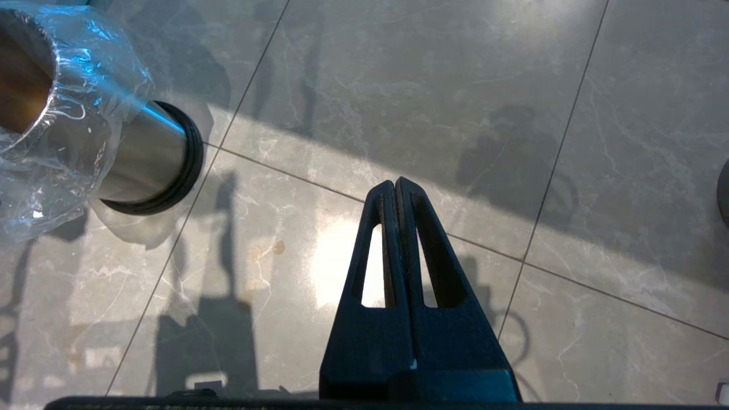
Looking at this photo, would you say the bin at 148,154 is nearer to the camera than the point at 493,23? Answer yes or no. yes
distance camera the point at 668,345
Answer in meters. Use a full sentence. The point at 668,345 sits 0.582 meters from the camera.
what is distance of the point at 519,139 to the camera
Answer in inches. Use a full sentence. From the viewpoint of this photo, the point at 519,139 is 25.7 inches away.
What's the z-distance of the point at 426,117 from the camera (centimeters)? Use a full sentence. The camera is separated from the point at 426,117 by 67.2 centimeters.
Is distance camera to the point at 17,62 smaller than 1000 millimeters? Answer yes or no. yes
